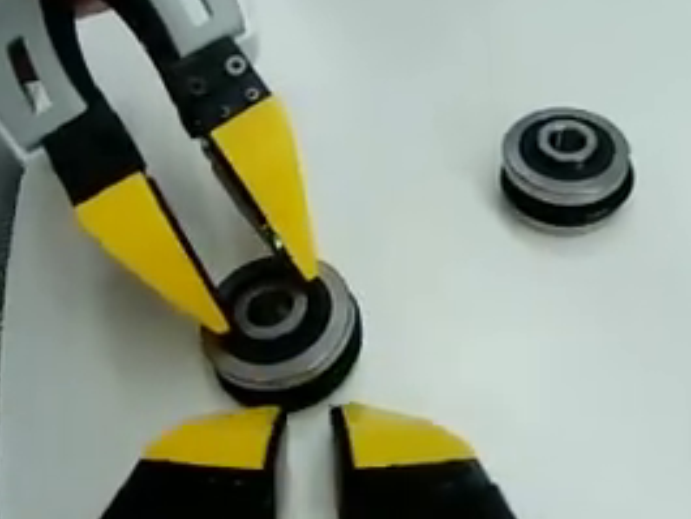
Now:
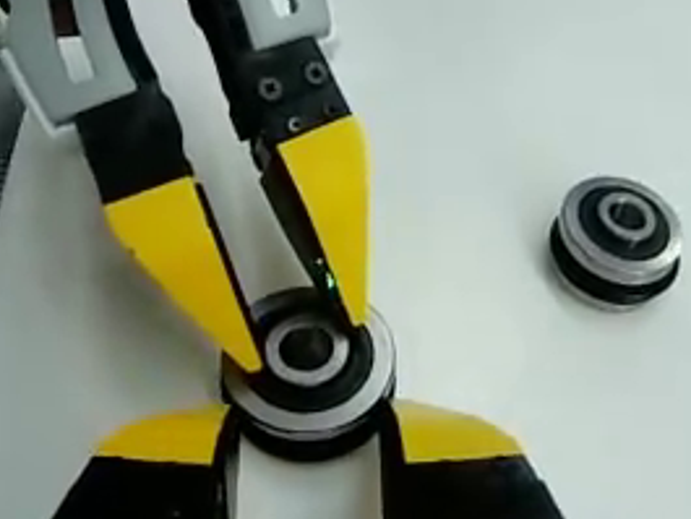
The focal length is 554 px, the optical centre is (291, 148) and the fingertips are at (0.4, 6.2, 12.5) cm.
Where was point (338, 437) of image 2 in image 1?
[305, 384]
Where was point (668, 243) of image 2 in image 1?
[615, 158]
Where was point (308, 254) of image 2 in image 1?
[257, 223]
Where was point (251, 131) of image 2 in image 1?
[195, 128]
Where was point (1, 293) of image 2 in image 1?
[21, 315]
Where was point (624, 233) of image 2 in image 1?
[568, 157]
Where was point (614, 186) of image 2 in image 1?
[552, 116]
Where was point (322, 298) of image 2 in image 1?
[279, 263]
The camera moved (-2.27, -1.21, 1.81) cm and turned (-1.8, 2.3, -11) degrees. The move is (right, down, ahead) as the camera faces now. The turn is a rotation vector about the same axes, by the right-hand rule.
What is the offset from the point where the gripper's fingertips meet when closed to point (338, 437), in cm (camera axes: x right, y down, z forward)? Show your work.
In image 1: (305, 384)
Lens distortion: large, but it mostly cancels out here
Corrected for the turn = (305, 384) rotated by (1.8, -2.3, 11) degrees = (240, 360)
Parallax in x = 240 − 338 = -98 px
Pixels from centre = 240 − 291 = -51 px
Depth = (focal length × move right − pixels from centre × move ahead) ÷ parallax = (554 × (-2.27) − (-51) × 1.81) ÷ (-98) = (-1257.58 − (-92.31)) ÷ (-98) = -1165.27 ÷ (-98) = 11.9 cm
Right of the camera ≈ 1.1 cm
Down from the camera ≈ 6.9 cm
Offset = (right, down, depth) − fingertips = (1.1, 6.9, 11.9) − (0.4, 6.2, 12.5) = (0.7, 0.7, -0.6) cm
Between the fingers? yes
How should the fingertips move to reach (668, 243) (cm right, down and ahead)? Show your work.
In image 1: (615, 158)
Lens distortion: too large to triangulate
Depth by eye ≈ 13.5 cm
Right of the camera ≈ 11.2 cm
Down from the camera ≈ 2.8 cm
Offset = (right, down, depth) − fingertips = (11.2, 2.8, 13.5) − (0.4, 6.2, 12.5) = (10.8, -3.4, 1.0) cm
Between the fingers? no
